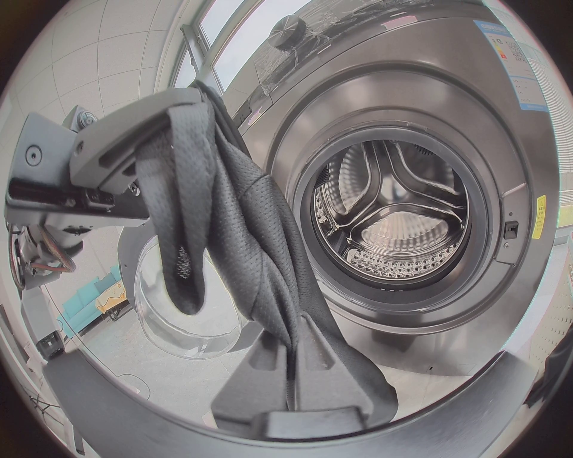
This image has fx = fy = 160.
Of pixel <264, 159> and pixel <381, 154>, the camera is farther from pixel <381, 154>.
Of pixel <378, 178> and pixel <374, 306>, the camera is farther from pixel <378, 178>.
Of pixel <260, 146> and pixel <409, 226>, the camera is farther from pixel <409, 226>.
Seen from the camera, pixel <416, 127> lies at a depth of 12 cm.
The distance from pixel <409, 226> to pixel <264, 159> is 46 cm.
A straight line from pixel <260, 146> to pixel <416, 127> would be 24 cm long.
